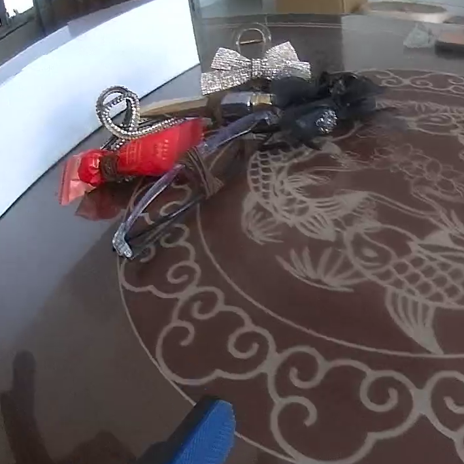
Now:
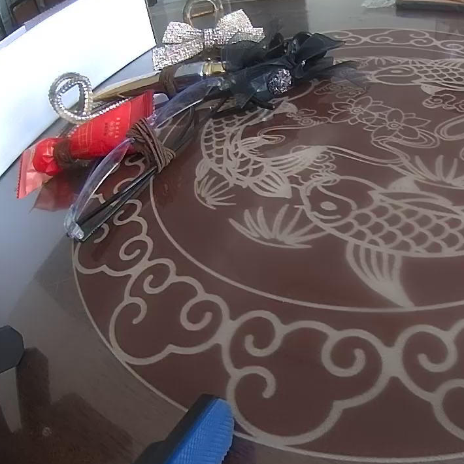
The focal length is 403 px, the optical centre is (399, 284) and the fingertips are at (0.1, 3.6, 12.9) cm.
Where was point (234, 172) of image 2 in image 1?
[280, 209]
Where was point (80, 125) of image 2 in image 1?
[126, 141]
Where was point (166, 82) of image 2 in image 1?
[213, 108]
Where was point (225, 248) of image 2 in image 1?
[271, 283]
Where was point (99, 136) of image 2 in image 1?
[148, 156]
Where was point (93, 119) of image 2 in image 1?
[141, 137]
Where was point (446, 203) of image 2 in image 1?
out of view
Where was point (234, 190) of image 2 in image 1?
[281, 227]
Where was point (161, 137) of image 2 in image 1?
[207, 164]
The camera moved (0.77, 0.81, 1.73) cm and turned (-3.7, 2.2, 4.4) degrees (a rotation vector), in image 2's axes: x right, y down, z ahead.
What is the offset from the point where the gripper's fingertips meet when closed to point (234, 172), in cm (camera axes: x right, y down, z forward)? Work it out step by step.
In image 1: (280, 209)
Lens distortion: too large to triangulate
Estimated depth: about 18.7 cm
Right of the camera: about -8.4 cm
Down from the camera: about -5.7 cm
Offset = (right, down, depth) - fingertips = (-8.4, -5.7, 18.7) - (0.1, 3.6, 12.9) = (-8.5, -9.3, 5.8) cm
Is that point where the fingertips would close? no
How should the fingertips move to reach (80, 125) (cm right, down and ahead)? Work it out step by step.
In image 1: (126, 141)
Lens distortion: too large to triangulate
Estimated depth: about 18.3 cm
Right of the camera: about -20.6 cm
Down from the camera: about -10.2 cm
Offset = (right, down, depth) - fingertips = (-20.6, -10.2, 18.3) - (0.1, 3.6, 12.9) = (-20.7, -13.8, 5.4) cm
Is that point where the fingertips would close? no
